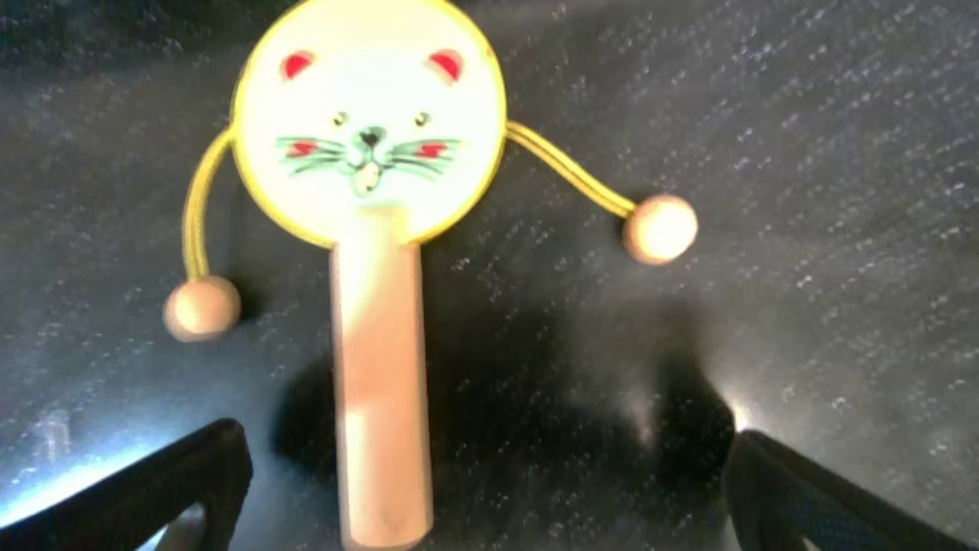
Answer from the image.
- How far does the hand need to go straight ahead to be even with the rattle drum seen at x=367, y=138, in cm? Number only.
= 0.7
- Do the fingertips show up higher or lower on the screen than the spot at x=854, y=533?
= higher
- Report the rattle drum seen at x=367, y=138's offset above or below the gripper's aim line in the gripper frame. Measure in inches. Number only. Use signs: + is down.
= -2.2
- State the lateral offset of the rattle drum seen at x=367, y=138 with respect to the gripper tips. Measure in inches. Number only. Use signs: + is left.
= +0.8
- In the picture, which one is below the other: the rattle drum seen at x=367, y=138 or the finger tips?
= the finger tips
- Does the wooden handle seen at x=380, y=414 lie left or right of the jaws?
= left
